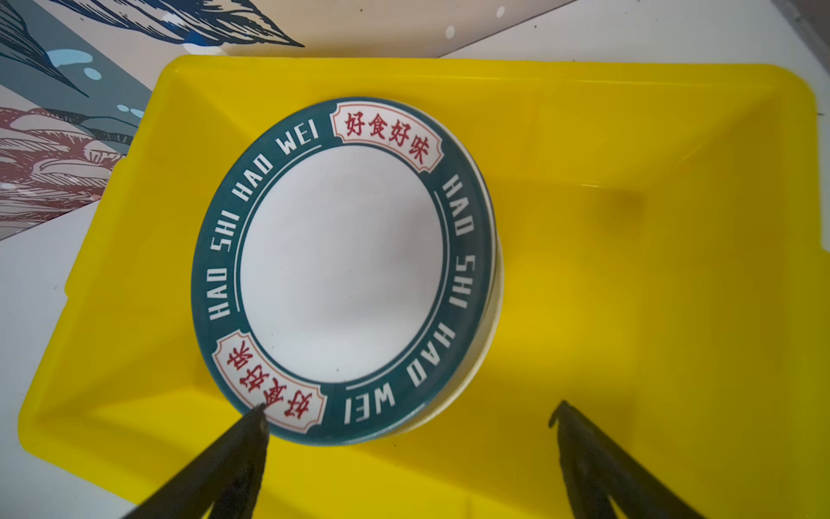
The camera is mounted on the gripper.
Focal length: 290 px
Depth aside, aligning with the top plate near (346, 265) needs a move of 3.9cm to the left and 0.1cm up.
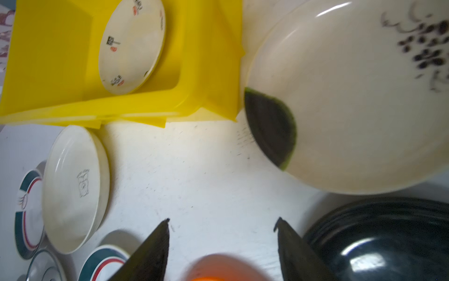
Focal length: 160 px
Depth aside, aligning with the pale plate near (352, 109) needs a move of 10.6cm to the right and 4.9cm up.
